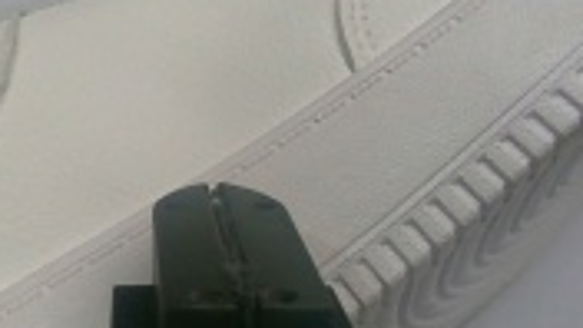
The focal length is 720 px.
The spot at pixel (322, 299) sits 8.3 centimeters from the camera.
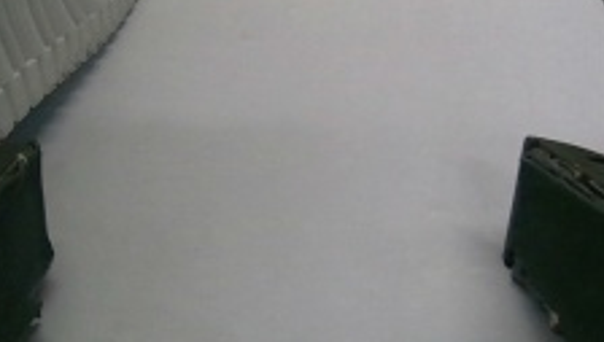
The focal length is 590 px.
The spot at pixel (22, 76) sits 10.1 centimeters from the camera.
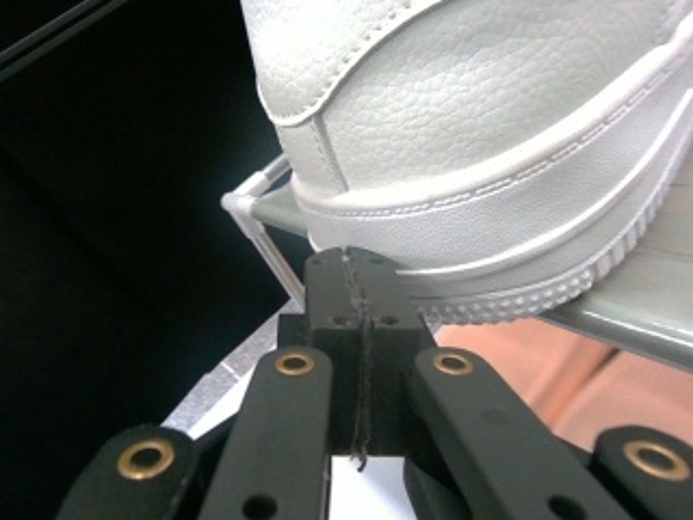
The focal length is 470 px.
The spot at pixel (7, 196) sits 85.8 centimeters from the camera.
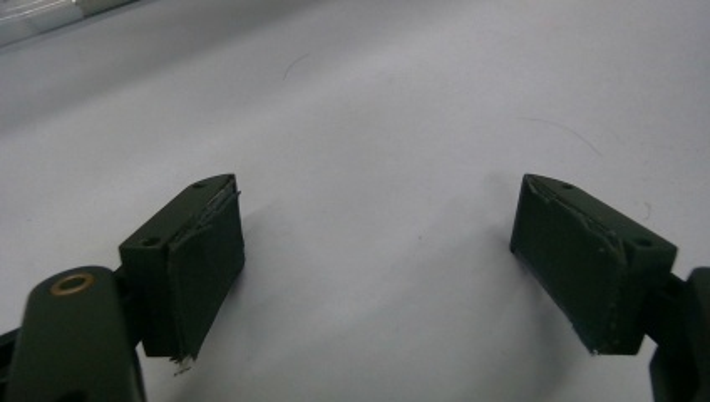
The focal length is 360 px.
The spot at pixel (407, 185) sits 10.9 centimeters from the camera.
